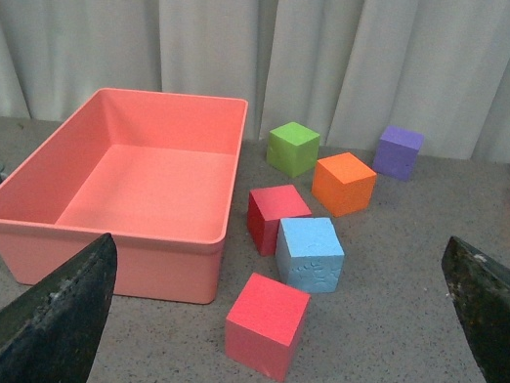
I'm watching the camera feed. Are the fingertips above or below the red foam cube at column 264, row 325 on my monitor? In the picture, the fingertips are above the red foam cube at column 264, row 325.
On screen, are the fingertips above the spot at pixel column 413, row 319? Yes.
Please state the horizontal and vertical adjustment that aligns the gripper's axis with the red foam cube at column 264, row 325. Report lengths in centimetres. You'd move 1.0 cm right and 20.8 cm down.
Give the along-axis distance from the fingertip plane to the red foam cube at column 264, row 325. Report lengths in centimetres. Something like 14.5 cm.
